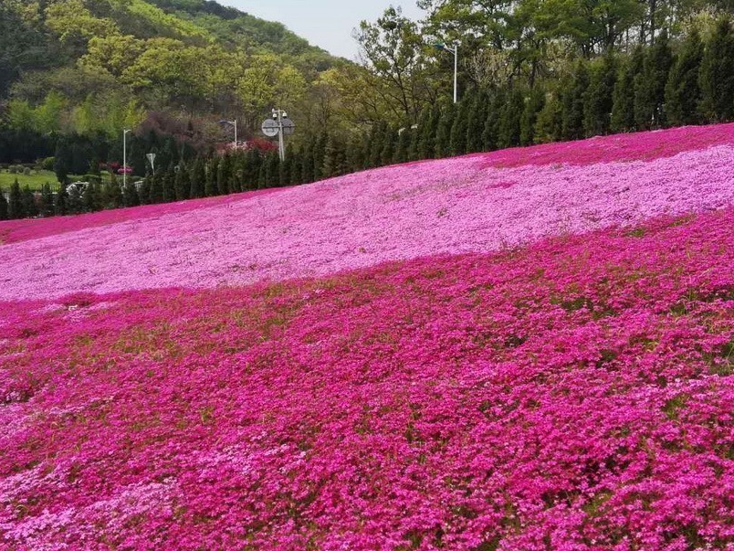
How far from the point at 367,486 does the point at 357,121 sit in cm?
5240

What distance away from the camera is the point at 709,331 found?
5.52 meters

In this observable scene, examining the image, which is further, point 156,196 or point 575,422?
point 156,196

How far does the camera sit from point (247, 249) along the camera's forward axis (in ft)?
50.0

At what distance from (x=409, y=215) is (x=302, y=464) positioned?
1049 centimetres

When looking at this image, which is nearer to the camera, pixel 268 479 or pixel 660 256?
pixel 268 479

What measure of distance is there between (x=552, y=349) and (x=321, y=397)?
217cm

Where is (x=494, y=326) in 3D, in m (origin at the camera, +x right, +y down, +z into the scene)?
(1.34, 0.53, 6.71)

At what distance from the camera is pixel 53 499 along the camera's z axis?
5038 mm

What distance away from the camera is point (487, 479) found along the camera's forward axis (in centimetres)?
425

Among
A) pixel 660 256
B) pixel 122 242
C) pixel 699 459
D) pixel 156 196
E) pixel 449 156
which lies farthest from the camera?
pixel 156 196

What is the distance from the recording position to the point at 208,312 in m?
10.0

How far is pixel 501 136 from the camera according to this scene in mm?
26695

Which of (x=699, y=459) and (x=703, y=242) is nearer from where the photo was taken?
(x=699, y=459)

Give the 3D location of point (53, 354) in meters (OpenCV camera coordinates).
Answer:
(-4.54, 1.13, 9.20)

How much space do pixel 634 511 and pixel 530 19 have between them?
5655cm

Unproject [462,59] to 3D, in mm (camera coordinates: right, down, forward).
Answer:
(7613, -17230, 50327)

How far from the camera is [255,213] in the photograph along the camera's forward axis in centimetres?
2128

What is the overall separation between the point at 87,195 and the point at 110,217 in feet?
54.1

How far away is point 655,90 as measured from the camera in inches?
877

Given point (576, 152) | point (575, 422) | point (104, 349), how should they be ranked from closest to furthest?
point (575, 422), point (104, 349), point (576, 152)

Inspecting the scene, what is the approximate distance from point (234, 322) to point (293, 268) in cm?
321

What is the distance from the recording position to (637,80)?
22503 mm
